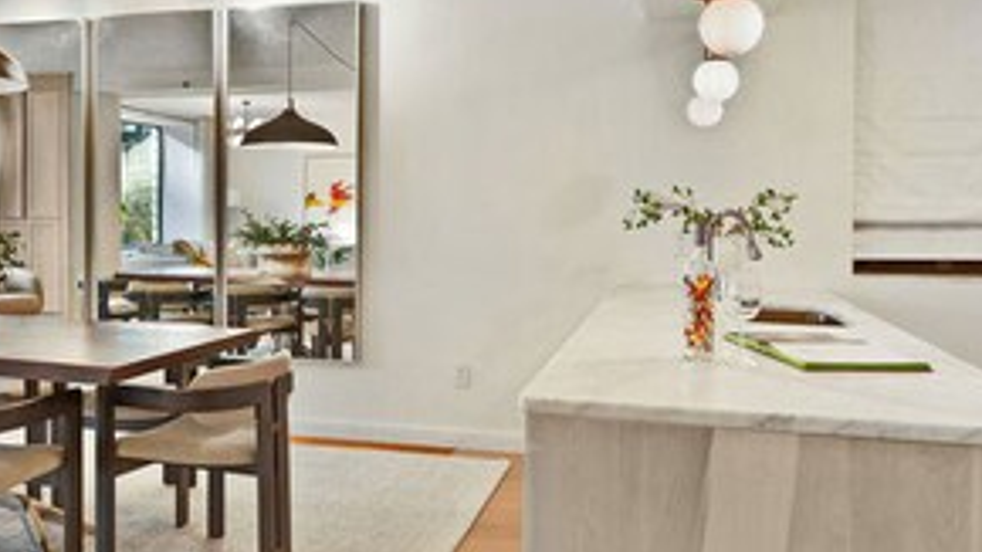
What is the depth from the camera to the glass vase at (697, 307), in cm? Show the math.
Opposite edges: (701, 243), (701, 358)
True span parallel to the image plane ≈ 26.1 cm
Span in the image = 358 - 243 = 115 px
Focal length ≈ 940 px
Depth = focal length × true span / span in the image = 940 × 26.1 / 115 = 213.3 cm
